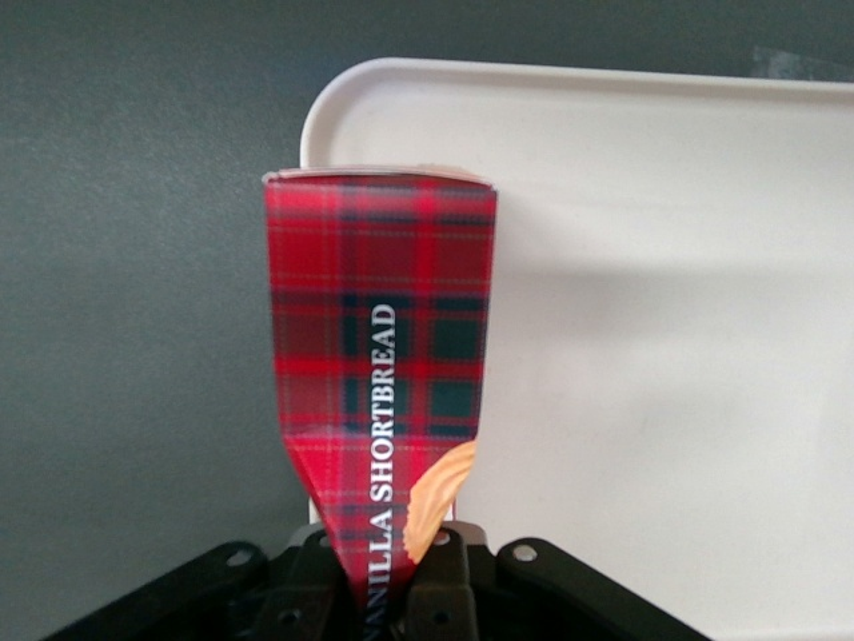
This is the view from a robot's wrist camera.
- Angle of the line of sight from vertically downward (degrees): 12
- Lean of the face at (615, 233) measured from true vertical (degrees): 89
